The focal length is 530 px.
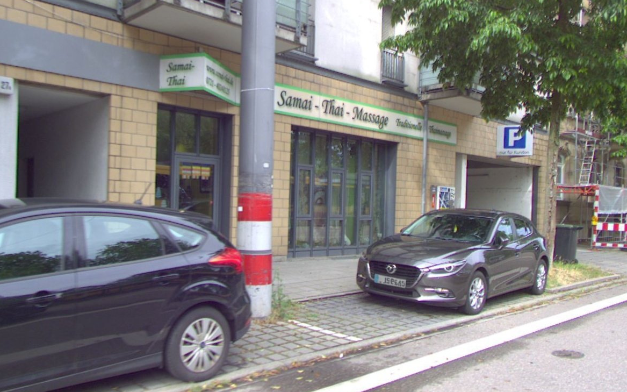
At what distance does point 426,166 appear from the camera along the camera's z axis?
1568 cm

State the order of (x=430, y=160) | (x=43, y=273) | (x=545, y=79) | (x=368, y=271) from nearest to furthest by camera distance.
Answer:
(x=43, y=273) < (x=368, y=271) < (x=545, y=79) < (x=430, y=160)

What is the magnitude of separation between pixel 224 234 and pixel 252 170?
629 cm

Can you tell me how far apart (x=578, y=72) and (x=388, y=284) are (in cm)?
681

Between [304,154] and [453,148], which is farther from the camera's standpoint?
[453,148]

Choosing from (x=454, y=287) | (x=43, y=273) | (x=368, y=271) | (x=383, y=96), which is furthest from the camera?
(x=383, y=96)

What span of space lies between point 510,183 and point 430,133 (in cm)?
841

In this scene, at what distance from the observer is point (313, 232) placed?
13257 millimetres

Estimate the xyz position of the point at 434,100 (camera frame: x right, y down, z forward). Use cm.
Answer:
(339, -261, 1577)

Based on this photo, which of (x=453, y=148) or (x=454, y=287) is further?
(x=453, y=148)

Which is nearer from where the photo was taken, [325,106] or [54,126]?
[54,126]

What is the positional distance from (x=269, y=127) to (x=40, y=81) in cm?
481

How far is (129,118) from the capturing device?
8984 millimetres

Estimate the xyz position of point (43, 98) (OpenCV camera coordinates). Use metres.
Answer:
(-4.92, -1.71, 9.29)

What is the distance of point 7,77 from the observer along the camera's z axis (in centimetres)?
748

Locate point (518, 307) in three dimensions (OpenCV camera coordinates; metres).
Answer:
(3.13, 1.65, 8.63)

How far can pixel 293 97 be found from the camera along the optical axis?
11.9 metres

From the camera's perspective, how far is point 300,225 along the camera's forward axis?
526 inches

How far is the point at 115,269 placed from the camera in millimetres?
3856

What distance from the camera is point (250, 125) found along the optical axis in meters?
10.8

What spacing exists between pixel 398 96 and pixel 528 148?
21.3 ft

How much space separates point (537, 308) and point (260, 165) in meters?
5.70

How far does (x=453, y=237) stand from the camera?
28.1 feet
